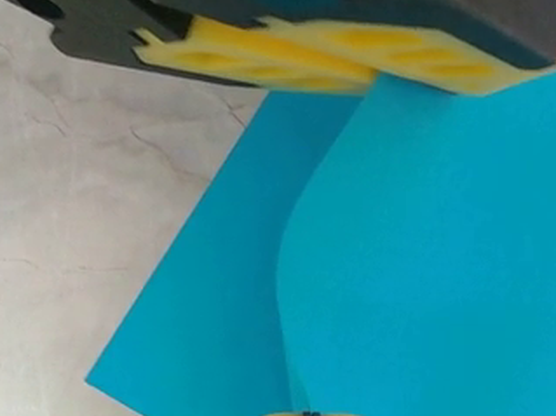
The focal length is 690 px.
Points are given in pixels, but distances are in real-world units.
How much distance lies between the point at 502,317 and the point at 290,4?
0.104 m

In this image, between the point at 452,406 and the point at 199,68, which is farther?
the point at 452,406

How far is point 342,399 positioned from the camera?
5.47 inches

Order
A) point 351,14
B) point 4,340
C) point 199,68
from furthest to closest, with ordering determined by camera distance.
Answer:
point 4,340 > point 199,68 > point 351,14

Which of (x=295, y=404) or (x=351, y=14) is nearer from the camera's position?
(x=351, y=14)

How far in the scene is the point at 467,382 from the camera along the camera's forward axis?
0.470 ft

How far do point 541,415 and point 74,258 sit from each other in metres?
0.106

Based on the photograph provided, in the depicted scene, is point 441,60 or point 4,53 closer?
point 441,60

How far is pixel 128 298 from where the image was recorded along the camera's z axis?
14.4cm

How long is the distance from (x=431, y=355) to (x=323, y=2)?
0.323 ft

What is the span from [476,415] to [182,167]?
8.2 centimetres

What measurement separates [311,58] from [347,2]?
32mm

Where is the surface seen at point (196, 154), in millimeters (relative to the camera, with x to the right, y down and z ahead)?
(-17, -12, 148)

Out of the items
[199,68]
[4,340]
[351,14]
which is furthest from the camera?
[4,340]

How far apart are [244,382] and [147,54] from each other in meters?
0.079

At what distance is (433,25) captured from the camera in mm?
65

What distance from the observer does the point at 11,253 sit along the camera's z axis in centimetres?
14.1

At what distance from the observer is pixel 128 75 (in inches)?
5.82

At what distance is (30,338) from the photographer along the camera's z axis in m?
0.140

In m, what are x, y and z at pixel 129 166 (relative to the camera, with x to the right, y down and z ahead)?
(-0.031, -0.009, 0.146)

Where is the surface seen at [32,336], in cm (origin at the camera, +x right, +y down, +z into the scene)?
(-5.0, 2.6, 14.1)

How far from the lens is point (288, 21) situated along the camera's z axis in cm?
6.9

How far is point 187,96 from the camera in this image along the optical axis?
0.149 metres
